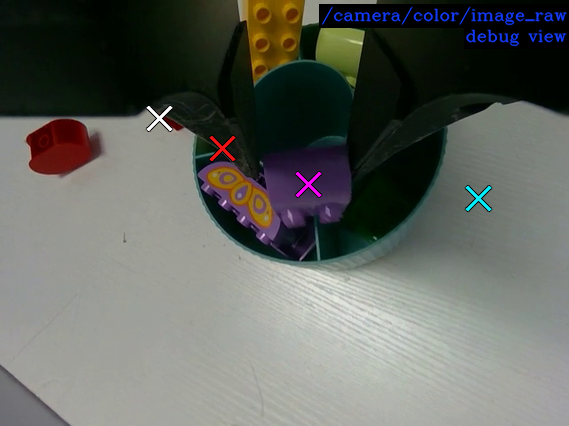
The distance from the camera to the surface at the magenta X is 14.6 centimetres.
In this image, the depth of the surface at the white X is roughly 34.9 centimetres.
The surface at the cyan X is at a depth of 25.3 centimetres.
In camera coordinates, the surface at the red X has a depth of 10.7 centimetres.
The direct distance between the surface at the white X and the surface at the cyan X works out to 29.8 centimetres.
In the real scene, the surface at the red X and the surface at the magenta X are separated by 4.9 centimetres, point to point.
